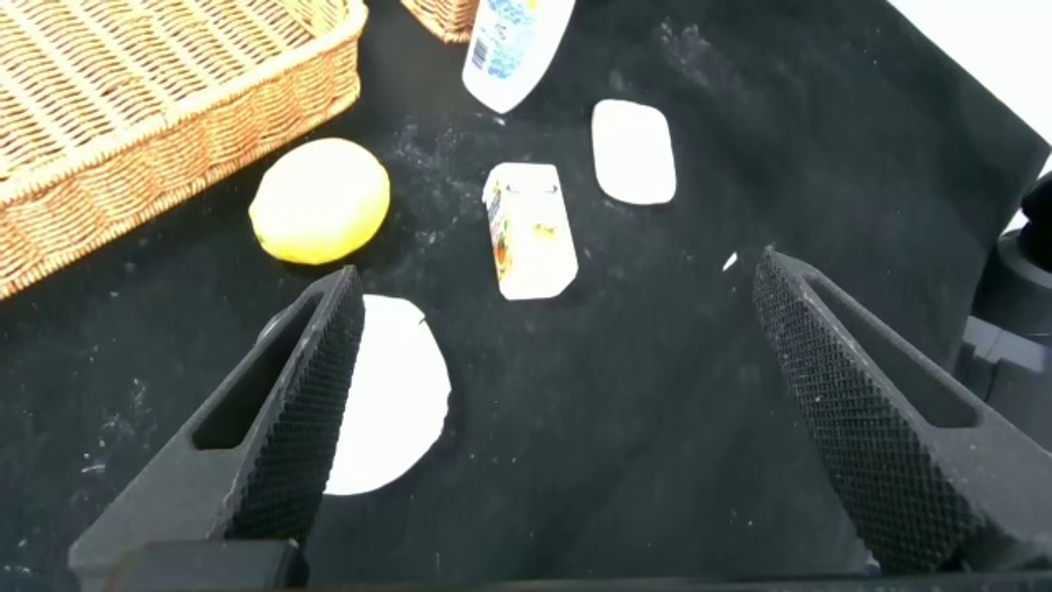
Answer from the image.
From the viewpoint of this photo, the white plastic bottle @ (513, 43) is 35 cm away.
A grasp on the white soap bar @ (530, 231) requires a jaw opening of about 5 cm.
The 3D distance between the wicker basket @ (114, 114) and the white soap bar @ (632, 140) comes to 35 cm.
